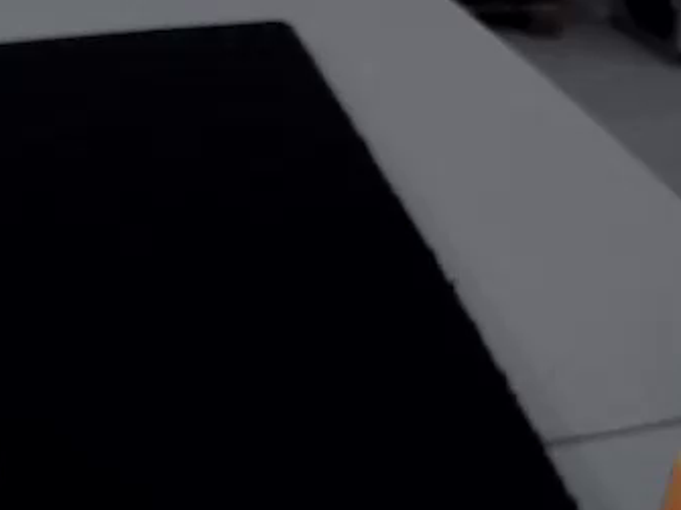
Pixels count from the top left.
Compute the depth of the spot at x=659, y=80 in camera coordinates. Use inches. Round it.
about 123 inches

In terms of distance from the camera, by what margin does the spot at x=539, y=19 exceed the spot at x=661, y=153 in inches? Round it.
about 29 inches

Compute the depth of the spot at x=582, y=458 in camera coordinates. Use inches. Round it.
about 18 inches

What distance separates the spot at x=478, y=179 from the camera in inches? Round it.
about 26 inches

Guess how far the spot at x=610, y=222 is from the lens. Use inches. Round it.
about 25 inches

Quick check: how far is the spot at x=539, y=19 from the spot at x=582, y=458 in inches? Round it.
about 122 inches

